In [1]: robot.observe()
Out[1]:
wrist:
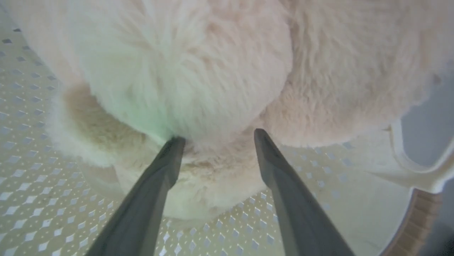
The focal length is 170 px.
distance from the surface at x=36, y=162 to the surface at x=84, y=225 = 76 millimeters.
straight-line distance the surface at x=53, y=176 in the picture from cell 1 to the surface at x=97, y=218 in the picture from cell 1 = 63 millimeters.
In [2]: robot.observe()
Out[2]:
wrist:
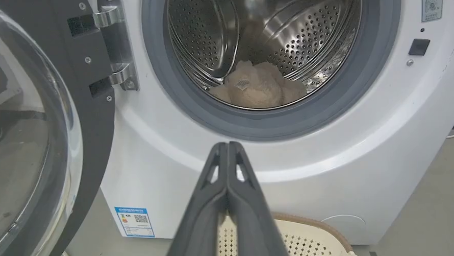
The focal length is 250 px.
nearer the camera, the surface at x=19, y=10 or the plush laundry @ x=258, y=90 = The surface at x=19, y=10.
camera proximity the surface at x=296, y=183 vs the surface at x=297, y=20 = The surface at x=296, y=183.
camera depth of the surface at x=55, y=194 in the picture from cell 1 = 165 millimeters.
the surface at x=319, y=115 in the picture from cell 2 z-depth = 397 millimeters.
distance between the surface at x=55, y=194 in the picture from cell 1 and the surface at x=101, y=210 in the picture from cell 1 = 46 millimeters.
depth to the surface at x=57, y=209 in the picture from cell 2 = 230 millimeters.
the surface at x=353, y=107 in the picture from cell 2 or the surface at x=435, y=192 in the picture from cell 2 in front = The surface at x=353, y=107 in the picture from cell 2.
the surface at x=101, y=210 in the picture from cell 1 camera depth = 178 millimeters.
